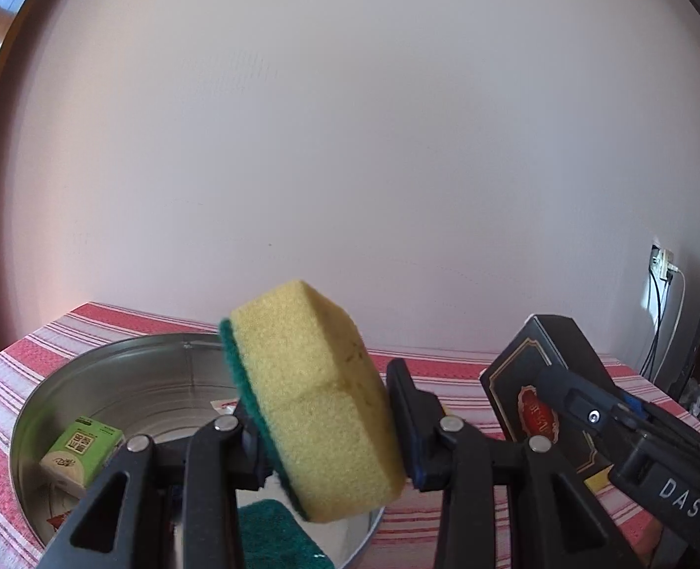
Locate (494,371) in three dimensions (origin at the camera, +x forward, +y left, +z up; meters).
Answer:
(0.168, -0.089, -0.053)

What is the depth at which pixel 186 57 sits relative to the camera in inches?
13.55

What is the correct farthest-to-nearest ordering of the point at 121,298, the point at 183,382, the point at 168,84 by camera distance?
the point at 121,298, the point at 168,84, the point at 183,382

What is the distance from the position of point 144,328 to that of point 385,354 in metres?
0.384

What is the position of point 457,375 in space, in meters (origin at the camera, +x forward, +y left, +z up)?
(0.417, -0.160, -0.134)

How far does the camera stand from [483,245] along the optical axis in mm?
458

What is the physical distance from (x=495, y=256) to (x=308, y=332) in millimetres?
458

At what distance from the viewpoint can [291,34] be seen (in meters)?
0.349

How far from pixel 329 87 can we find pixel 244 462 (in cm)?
45.8

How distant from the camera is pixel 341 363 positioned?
0.087 metres

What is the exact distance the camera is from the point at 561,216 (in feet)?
1.491

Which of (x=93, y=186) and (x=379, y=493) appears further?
(x=93, y=186)

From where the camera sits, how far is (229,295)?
454 millimetres

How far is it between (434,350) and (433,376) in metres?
0.096

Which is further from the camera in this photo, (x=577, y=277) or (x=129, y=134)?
(x=577, y=277)

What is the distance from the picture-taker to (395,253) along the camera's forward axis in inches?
17.81

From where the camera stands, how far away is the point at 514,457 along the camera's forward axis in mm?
69

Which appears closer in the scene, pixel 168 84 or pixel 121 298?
pixel 168 84

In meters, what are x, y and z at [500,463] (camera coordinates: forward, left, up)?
(0.067, -0.043, -0.050)

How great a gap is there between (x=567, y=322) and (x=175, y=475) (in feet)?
0.685

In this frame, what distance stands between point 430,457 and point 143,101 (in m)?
0.588

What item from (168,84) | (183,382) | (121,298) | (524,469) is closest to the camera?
(524,469)

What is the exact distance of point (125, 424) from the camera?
198mm
